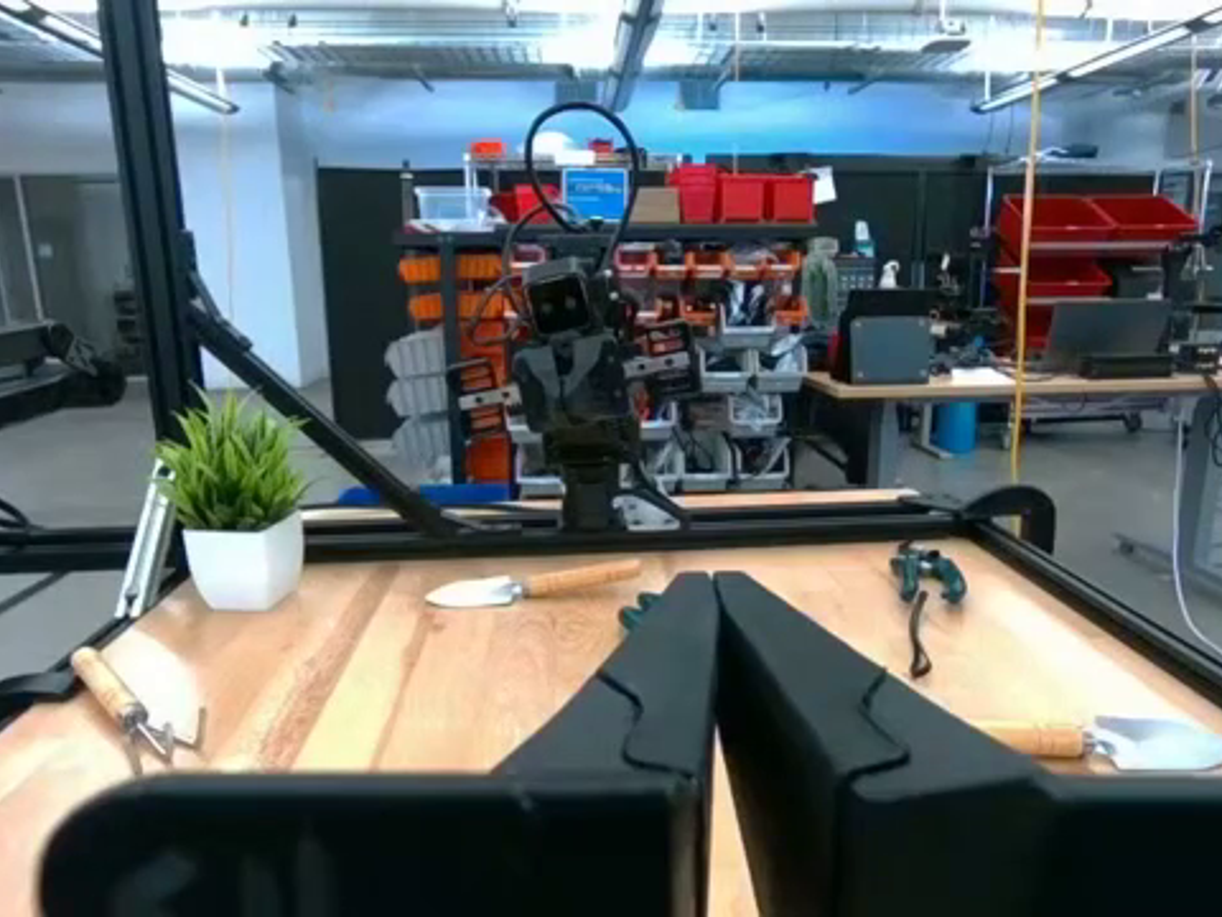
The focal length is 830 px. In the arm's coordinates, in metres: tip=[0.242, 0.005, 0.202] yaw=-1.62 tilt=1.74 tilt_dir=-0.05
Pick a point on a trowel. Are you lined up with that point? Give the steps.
Trowel: at (1141, 742)
Going straight down, the gripper lands: below the picture
Error right in the picture: about 0.259 m
Error up in the picture: about 0.305 m
Picture right, in the arm's axes = (cos(yaw), sin(yaw)) = (cos(-1.62), sin(-1.62)) = (-0.049, -0.999)
Picture up, in the arm's axes = (-sin(yaw), cos(yaw)) = (0.999, -0.049)
Move = error right * picture right + error up * picture up = 0.259 * (-0.049, -0.999) + 0.305 * (0.999, -0.049) = (0.292, -0.274) m
New position = tip + move = (0.242, 0.005) + (0.292, -0.274) = (0.534, -0.269) m
Distance to move = sqrt(0.292^2 + (-0.274)^2) = 0.400 m
Lined up (within 0.02 m)? 0.400 >= 0.02, so no
